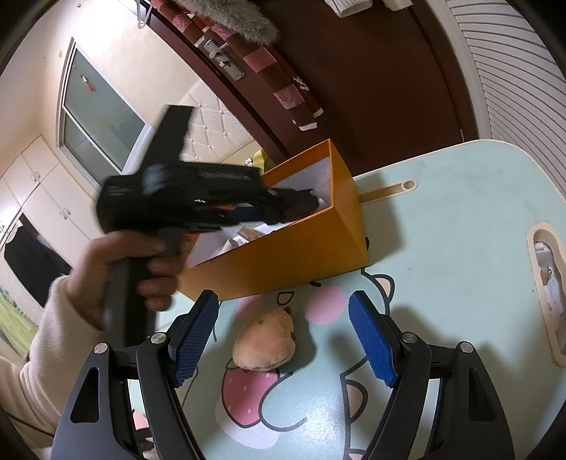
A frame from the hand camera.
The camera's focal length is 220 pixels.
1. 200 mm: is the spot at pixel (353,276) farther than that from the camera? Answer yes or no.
No
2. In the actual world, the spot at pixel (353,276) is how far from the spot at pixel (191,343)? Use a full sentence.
The spot at pixel (353,276) and the spot at pixel (191,343) are 135 mm apart.
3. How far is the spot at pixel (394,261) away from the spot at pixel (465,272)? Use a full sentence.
Going straight from the spot at pixel (394,261) to the spot at pixel (465,272) covers 59 mm.
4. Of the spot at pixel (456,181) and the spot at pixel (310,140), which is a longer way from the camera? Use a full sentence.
Looking at the spot at pixel (456,181) and the spot at pixel (310,140), the one further back is the spot at pixel (310,140).
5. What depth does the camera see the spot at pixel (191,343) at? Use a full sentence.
The picture puts the spot at pixel (191,343) at a depth of 72 mm.
